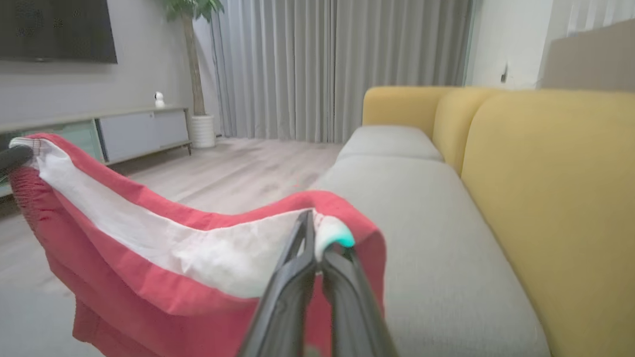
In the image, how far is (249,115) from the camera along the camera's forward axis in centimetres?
389.4

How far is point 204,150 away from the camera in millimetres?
3235

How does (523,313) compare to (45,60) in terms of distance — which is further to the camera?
(45,60)

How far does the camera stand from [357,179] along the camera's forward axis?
3.409ft

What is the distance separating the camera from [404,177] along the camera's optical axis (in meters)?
1.075

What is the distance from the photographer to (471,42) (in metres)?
2.835

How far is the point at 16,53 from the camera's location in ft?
5.625

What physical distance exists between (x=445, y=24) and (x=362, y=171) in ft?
9.052

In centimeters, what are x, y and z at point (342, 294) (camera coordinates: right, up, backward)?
(0.6, -2.8, -6.8)

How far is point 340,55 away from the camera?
3391 millimetres

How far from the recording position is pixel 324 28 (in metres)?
3.358

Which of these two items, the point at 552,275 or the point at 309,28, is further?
the point at 309,28

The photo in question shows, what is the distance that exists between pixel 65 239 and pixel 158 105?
293.0 centimetres

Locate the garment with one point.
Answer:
(175, 254)

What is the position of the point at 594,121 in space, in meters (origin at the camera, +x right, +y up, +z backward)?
(0.484, 0.100, -0.493)

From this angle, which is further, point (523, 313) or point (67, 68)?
point (67, 68)

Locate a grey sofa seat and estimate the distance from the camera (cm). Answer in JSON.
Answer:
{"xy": [427, 226], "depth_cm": 69.5}

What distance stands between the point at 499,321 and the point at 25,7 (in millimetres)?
2784

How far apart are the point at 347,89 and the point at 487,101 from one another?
2383 millimetres
